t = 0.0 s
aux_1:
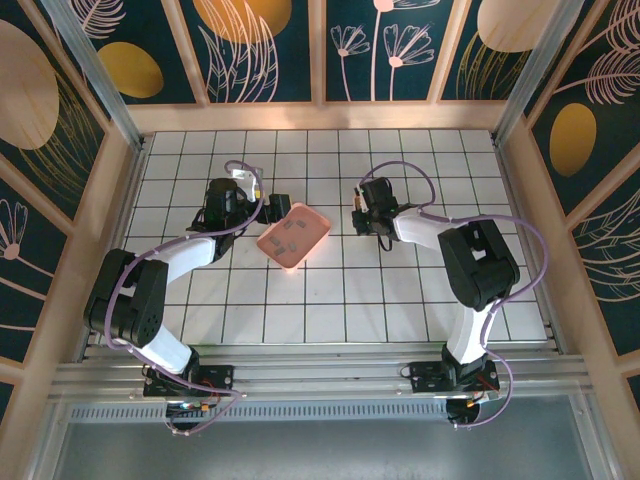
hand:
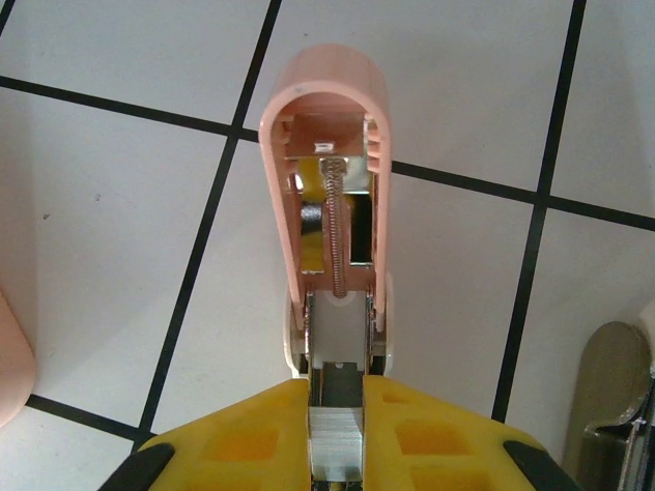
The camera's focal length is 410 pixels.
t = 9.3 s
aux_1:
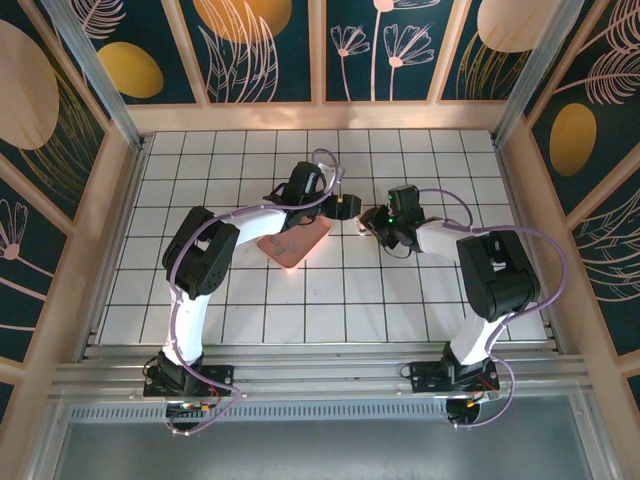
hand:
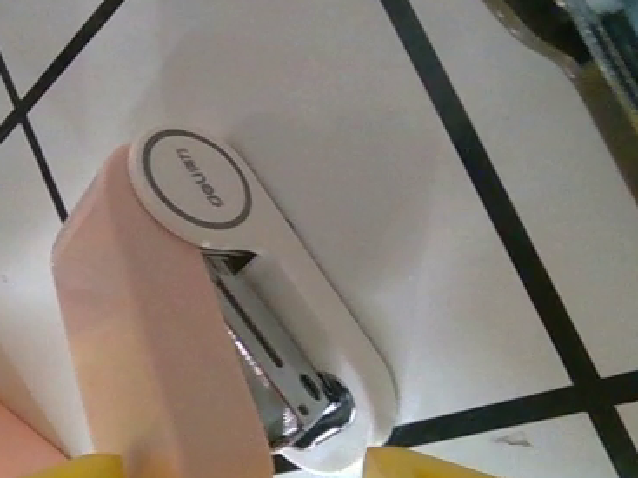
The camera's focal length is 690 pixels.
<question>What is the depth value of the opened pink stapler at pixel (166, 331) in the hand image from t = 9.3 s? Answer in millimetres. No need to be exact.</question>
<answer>about 95 mm</answer>
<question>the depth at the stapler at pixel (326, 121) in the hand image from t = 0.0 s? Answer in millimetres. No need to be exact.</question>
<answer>about 68 mm</answer>
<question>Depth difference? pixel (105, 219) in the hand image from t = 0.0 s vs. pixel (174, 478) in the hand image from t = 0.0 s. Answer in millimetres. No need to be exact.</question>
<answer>about 80 mm</answer>
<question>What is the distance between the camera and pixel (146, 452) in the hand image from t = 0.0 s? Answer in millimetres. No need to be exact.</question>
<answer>about 61 mm</answer>
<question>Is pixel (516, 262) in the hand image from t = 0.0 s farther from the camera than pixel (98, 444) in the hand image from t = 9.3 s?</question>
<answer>yes</answer>
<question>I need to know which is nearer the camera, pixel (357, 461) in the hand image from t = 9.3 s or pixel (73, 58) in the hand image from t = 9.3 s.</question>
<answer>pixel (357, 461) in the hand image from t = 9.3 s</answer>
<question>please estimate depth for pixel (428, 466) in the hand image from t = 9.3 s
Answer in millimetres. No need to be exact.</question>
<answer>about 85 mm</answer>
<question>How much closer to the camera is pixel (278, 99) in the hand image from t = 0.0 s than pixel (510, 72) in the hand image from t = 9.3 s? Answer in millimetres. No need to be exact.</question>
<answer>37 mm</answer>
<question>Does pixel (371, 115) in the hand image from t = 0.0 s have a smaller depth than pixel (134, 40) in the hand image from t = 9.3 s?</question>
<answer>yes</answer>
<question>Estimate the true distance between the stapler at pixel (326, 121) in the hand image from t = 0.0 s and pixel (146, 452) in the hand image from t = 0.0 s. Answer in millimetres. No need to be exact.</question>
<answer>about 59 mm</answer>
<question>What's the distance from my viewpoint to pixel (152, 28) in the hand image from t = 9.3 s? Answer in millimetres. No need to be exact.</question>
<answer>about 134 mm</answer>
